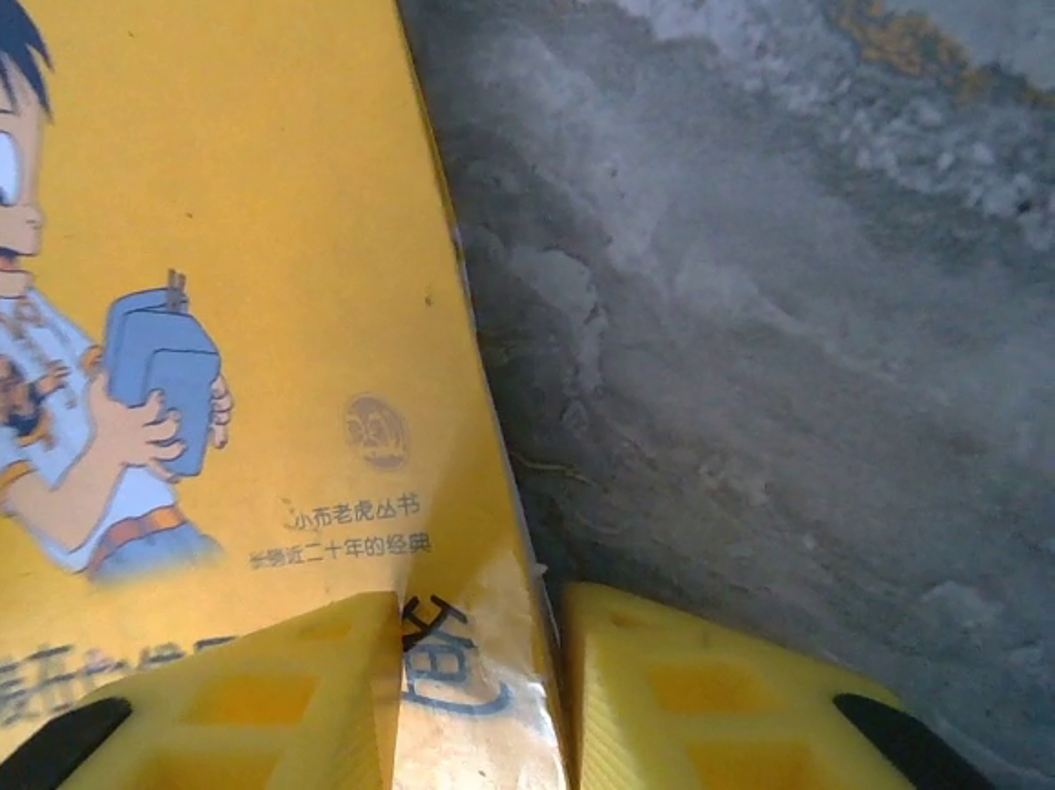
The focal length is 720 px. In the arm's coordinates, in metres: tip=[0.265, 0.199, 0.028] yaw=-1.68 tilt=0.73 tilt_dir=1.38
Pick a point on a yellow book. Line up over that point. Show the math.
Yellow book: at (188, 402)
Spot straight below the gripper: (482, 622)
Gap right in the image: about -0.041 m
Gap up in the image: about 0.025 m
Image right, in the arm's axes = (cos(yaw), sin(yaw)) = (cos(-1.68), sin(-1.68)) = (-0.109, -0.994)
Image up, in the arm's axes = (-sin(yaw), cos(yaw)) = (0.994, -0.109)
Move = gap right * image right + gap up * image up = -0.041 * (-0.109, -0.994) + 0.025 * (0.994, -0.109) = (0.029, 0.038) m
Target = tip + move = (0.265, 0.199) + (0.029, 0.038) = (0.294, 0.237) m
Length of the move = sqrt(0.029^2 + 0.038^2) = 0.048 m
Lined up to begin with (within 0.02 m)? 0.048 >= 0.02, so no
